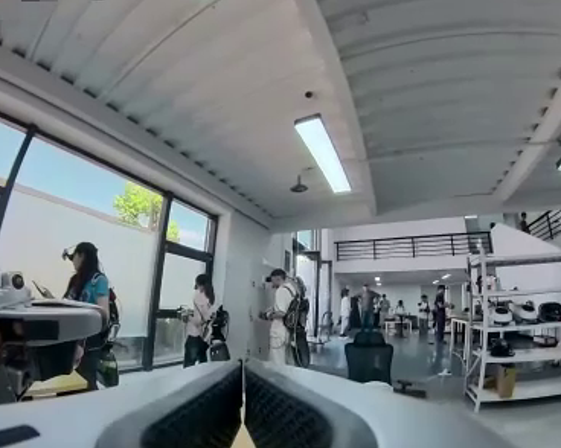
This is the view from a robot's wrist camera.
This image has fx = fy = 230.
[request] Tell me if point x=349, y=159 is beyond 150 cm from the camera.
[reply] yes
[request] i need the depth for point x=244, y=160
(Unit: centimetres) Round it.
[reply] Depth: 263 cm.
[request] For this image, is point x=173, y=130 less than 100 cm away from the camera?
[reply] no
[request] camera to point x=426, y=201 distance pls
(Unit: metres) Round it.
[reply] I'd say 3.33 m.
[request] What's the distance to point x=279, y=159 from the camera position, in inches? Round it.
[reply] Maybe 102 in.
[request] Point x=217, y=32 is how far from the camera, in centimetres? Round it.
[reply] Point x=217, y=32 sits about 123 cm away.
